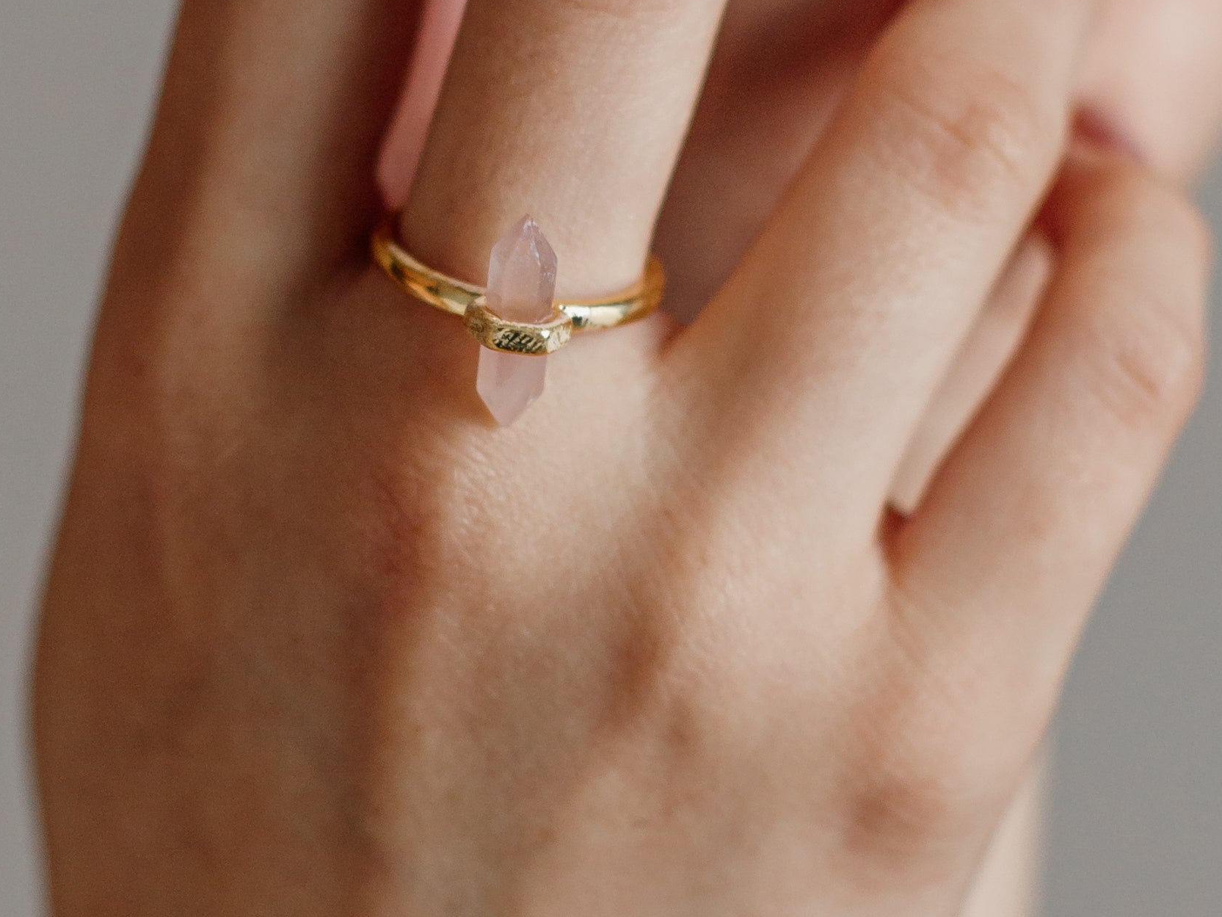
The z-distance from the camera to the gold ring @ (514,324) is 22.0 centimetres.
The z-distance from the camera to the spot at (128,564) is 24.7 centimetres.
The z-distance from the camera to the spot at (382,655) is 23.0 centimetres.
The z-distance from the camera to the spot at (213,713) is 24.2 centimetres.
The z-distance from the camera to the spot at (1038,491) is 23.5 centimetres.
